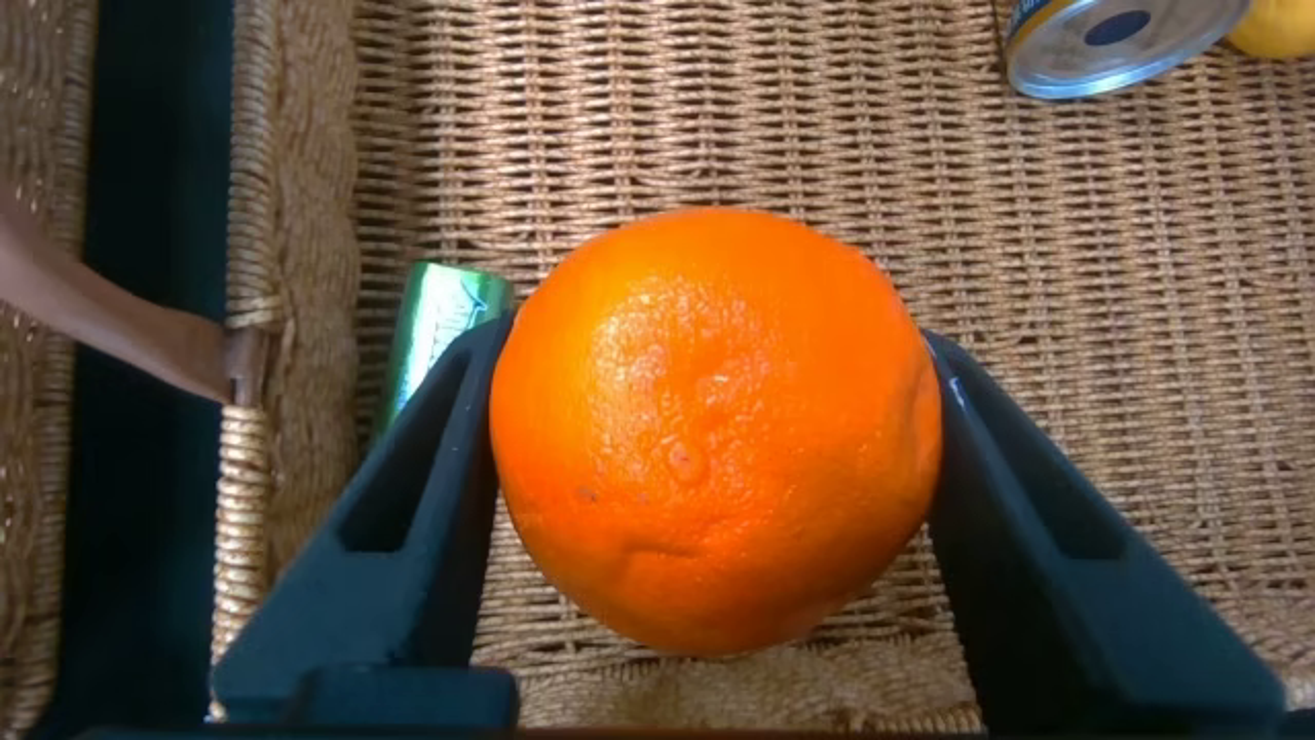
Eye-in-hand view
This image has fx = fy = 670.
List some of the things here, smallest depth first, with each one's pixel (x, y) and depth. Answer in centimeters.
green battery: [440, 303], 19.4 cm
metal tin can: [1053, 48], 22.3 cm
wicker basket: [1135, 268], 24.4 cm

